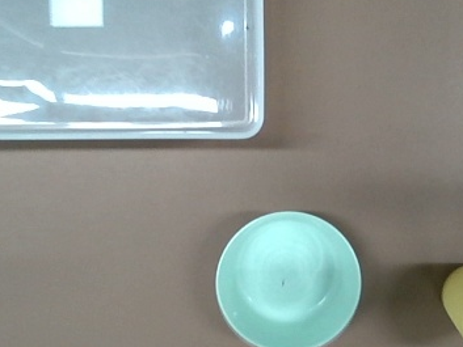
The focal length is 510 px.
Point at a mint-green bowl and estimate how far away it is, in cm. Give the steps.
Position in the image: (289, 269)
Edge pixels: (217, 283), (360, 283)
Size in the image = 360 - 217 = 143 px
Physical size ≈ 12.2 cm
Distance from the camera = focal length * physical size / size in the image = 510 * 12.2 / 143 = 43.5 cm
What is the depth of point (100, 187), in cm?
45.2
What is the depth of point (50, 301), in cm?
46.1
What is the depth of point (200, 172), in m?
0.452
